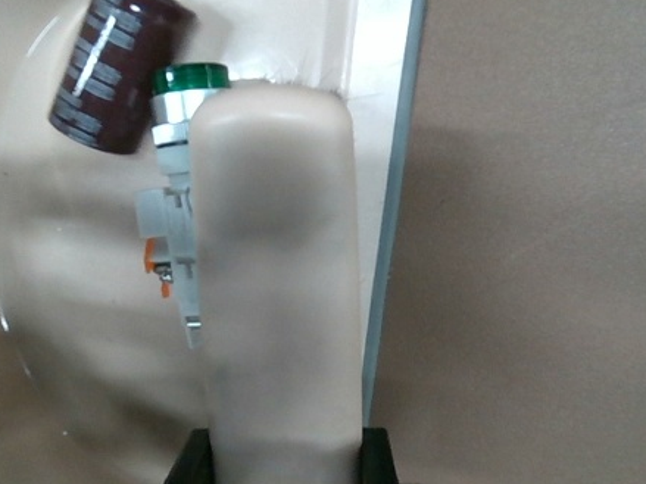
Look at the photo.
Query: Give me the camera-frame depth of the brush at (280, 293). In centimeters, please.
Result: It's 13.2 centimeters away.
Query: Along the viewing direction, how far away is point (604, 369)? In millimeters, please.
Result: I'd say 174 millimeters.
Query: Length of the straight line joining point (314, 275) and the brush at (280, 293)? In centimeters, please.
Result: Approximately 0.9 centimeters.
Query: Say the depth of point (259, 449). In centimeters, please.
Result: Estimated at 13.8 centimeters.
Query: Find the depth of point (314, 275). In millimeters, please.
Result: Close to 132 millimeters.
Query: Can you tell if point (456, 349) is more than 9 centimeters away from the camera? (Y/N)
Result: Y
